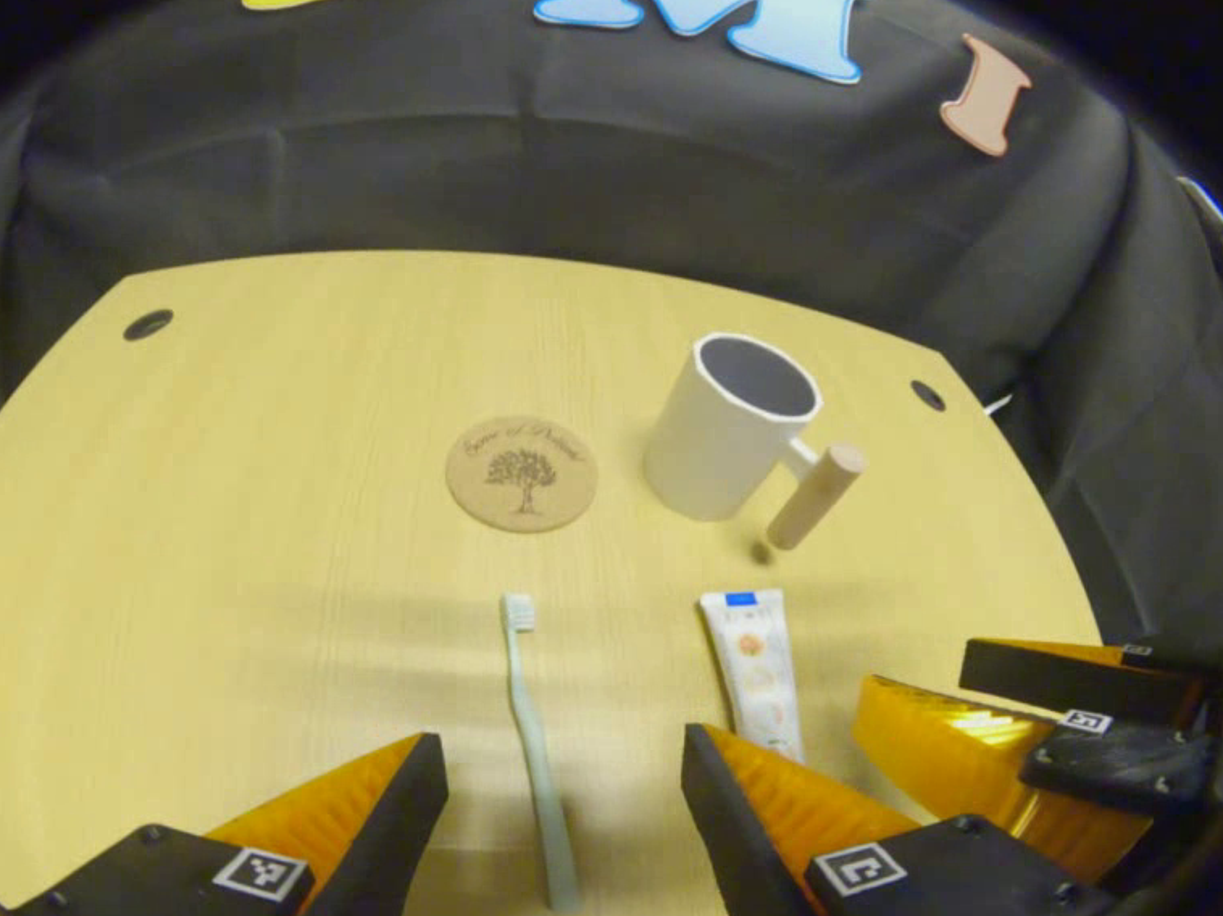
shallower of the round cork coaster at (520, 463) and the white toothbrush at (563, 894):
white toothbrush
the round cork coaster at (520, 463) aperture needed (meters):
0.10
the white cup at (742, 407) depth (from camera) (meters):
0.25
